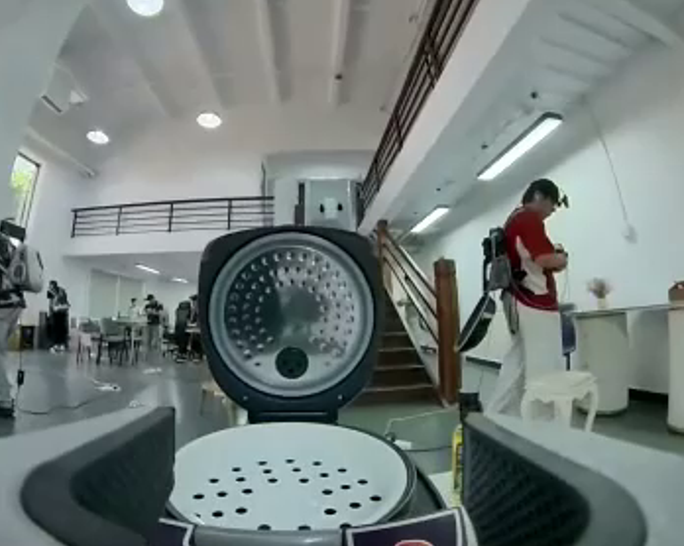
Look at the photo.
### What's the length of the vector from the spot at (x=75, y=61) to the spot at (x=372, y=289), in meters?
6.462 meters or so.

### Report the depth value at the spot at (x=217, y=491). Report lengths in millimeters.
That's 249 millimeters.

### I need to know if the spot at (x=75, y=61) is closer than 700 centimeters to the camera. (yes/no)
Yes.

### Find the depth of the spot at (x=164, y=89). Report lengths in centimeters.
Around 459.2 centimeters.

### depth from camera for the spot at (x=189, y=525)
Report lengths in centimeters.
Estimated at 12.3 centimeters.

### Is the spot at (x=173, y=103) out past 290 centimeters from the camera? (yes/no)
Yes.

